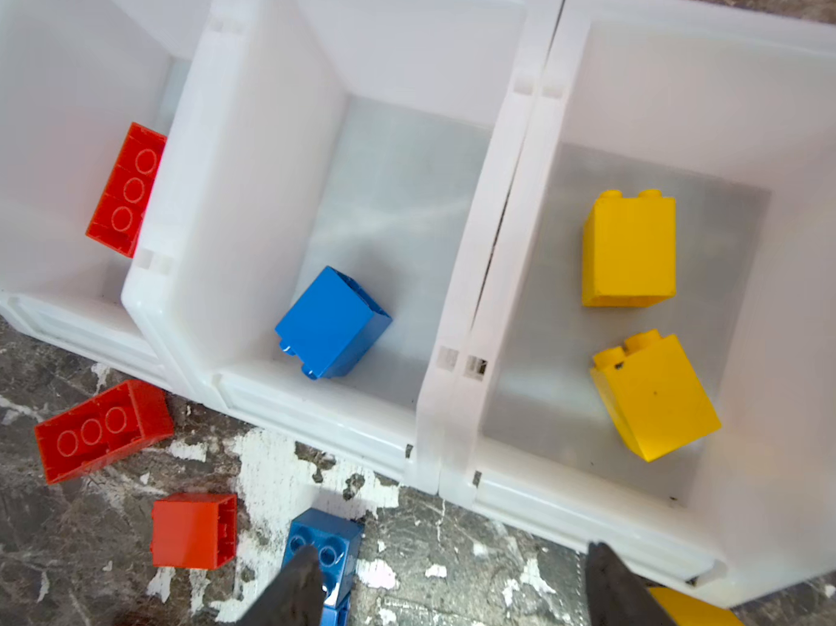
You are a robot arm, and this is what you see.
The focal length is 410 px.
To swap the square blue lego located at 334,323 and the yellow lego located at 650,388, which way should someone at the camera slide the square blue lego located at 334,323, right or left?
right
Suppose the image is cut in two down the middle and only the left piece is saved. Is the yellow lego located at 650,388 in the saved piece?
no
